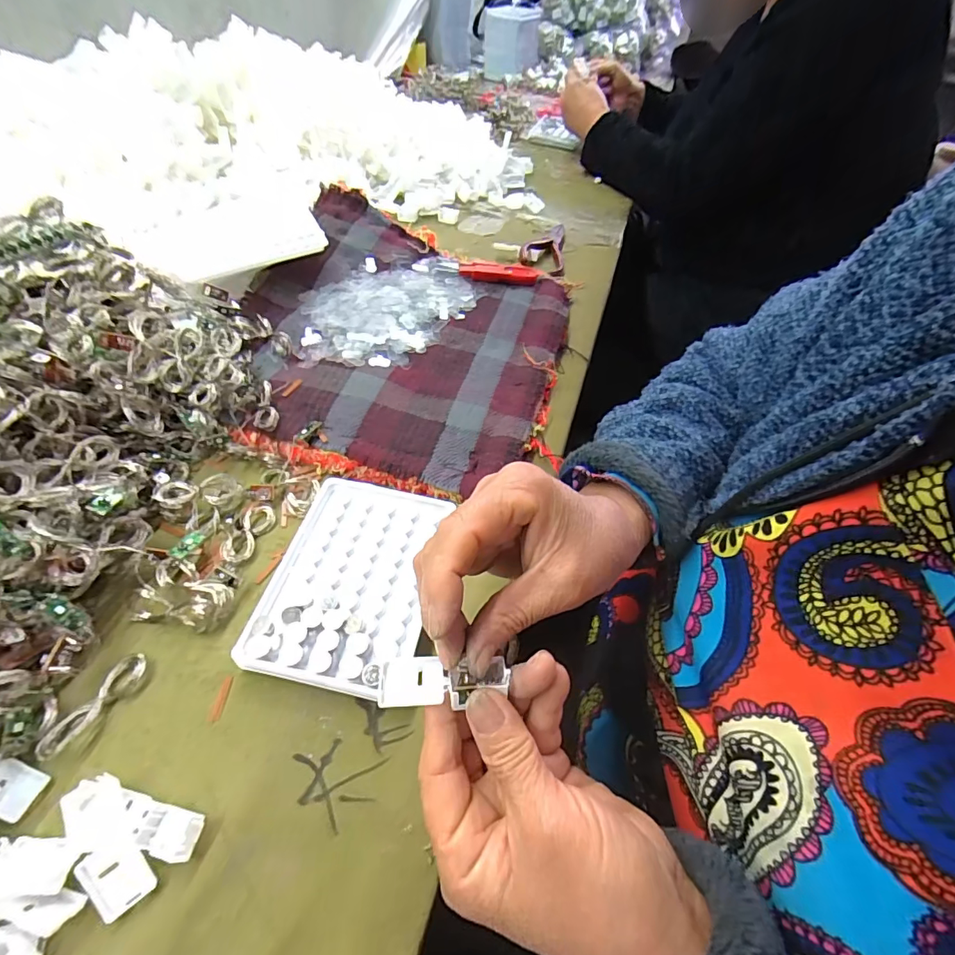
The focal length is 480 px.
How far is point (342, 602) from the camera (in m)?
0.287
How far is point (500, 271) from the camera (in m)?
0.505
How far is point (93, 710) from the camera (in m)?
0.240
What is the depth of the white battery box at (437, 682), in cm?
20.7
